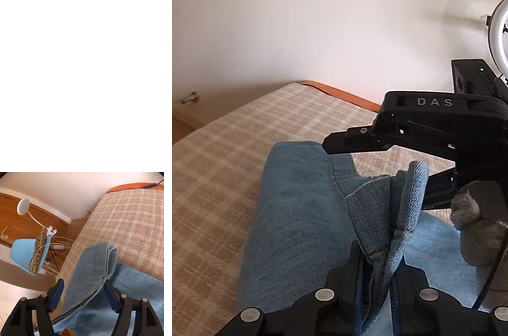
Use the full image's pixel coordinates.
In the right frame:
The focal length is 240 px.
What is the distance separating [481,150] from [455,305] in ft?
0.336

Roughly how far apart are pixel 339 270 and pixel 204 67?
94.2 cm

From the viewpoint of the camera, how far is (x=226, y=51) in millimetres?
706

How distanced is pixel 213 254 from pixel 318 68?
0.590 m

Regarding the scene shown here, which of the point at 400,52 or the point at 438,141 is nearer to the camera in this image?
the point at 438,141

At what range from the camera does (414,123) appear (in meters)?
0.139

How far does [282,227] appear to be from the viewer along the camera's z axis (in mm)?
194

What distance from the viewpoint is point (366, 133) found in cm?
16.6

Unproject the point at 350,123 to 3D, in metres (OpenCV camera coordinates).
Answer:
(0.020, -0.089, 0.479)

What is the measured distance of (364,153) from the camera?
393 millimetres

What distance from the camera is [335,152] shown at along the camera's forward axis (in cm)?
18.6

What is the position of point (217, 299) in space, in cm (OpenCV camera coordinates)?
(-10.3, 10.1, 15.6)

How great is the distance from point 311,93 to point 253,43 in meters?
0.325

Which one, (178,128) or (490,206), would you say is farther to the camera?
(178,128)

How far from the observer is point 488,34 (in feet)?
1.305

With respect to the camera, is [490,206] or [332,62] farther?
[332,62]

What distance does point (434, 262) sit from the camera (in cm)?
24.0
